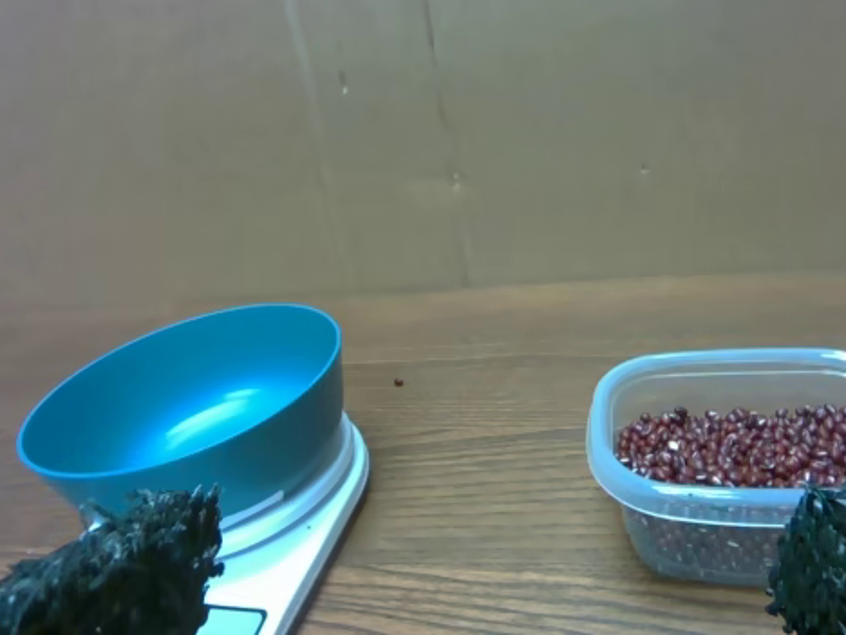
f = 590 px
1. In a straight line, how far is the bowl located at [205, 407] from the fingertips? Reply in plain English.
I estimate 36.5 centimetres.
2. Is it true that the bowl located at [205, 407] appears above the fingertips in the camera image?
Yes.
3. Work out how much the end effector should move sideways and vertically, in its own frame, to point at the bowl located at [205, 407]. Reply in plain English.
The in-plane displacement from the gripper axis to the bowl located at [205, 407] amounts to 20.6 centimetres to the left and 15.6 centimetres down.
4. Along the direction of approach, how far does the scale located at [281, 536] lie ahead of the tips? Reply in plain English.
The scale located at [281, 536] is 16.0 centimetres ahead.
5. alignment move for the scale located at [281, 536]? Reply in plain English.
Slide 12.1 centimetres to the left and 17.0 centimetres down.
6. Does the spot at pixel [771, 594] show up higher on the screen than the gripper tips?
No.
